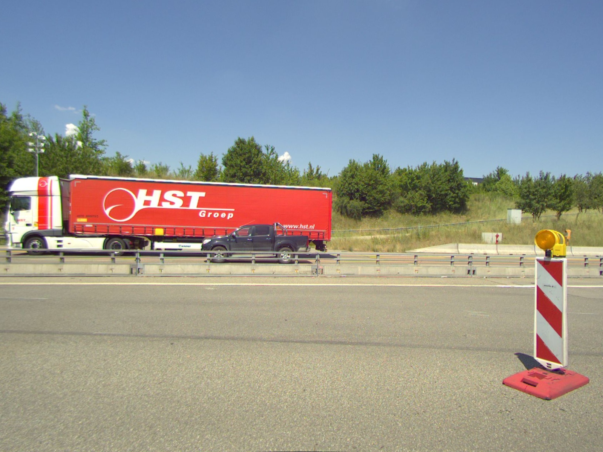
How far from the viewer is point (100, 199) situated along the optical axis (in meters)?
19.2

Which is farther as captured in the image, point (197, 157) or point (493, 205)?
point (493, 205)

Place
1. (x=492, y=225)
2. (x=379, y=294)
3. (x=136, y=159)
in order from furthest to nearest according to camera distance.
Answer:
(x=136, y=159), (x=492, y=225), (x=379, y=294)

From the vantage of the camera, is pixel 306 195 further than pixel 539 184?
No

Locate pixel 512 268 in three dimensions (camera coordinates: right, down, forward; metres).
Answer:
(8.30, 1.59, 14.42)

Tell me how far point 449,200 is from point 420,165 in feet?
22.0

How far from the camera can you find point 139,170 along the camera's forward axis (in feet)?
142

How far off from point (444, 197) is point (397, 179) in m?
8.77

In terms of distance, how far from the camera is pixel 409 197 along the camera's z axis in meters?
51.3

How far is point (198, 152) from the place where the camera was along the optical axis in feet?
147

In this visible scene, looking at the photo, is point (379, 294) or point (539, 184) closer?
point (379, 294)

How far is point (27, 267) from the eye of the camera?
1152cm

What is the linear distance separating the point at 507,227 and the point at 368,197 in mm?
17431

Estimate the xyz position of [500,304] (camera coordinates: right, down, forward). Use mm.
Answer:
(4144, 1573, 7640)

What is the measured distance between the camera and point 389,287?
9.66 m

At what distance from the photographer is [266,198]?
20562 millimetres

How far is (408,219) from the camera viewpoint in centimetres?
4907

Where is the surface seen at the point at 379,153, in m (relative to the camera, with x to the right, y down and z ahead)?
(11.00, -9.81, 52.22)

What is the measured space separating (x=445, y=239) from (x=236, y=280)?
2399 centimetres

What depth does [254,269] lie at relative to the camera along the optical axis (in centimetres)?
1260

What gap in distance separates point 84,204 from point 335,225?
13222mm

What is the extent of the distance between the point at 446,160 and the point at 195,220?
46.4 m

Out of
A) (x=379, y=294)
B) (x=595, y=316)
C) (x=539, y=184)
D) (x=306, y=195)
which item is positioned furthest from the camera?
(x=539, y=184)
